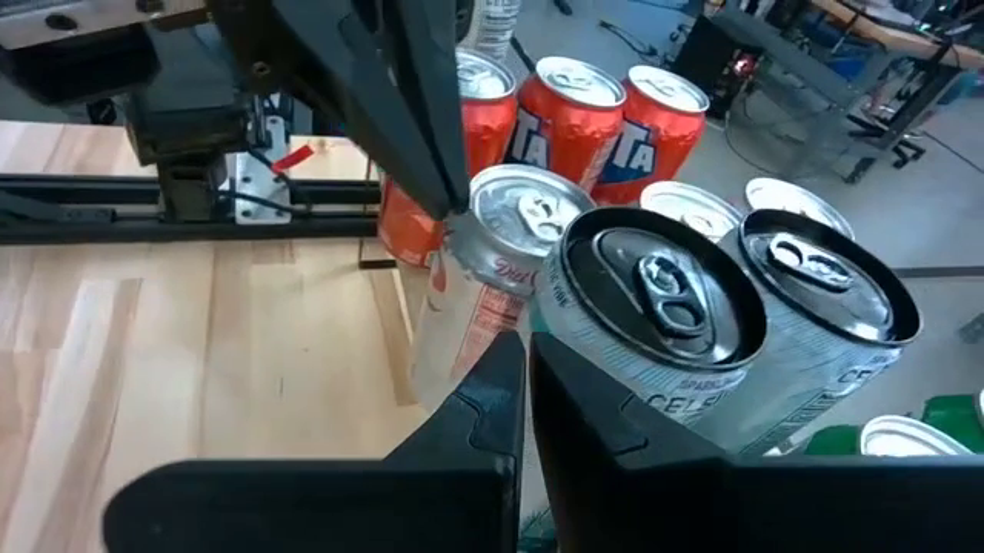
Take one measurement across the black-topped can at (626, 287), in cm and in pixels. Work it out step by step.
True size: about 5.1 cm
Endpoints: (559, 244), (749, 366)
Size in the image = sqrt((749 - 559)^2 + (366 - 244)^2) = 226 px
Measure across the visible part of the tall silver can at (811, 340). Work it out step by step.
True size: about 6.3 cm
Endpoints: (800, 427), (827, 227)
Size in the image = sqrt((827 - 800)^2 + (427 - 227)^2) = 202 px
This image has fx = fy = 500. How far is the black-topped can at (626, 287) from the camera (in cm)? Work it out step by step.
Depth = focal length * true size / size in the image = 500 * 5.1 / 226 = 11.3 cm
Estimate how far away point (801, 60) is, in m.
2.939
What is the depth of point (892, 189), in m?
3.088
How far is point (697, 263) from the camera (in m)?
0.130
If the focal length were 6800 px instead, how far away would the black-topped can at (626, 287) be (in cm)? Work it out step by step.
Depth = focal length * true size / size in the image = 6800 * 5.1 / 226 = 153.5 cm
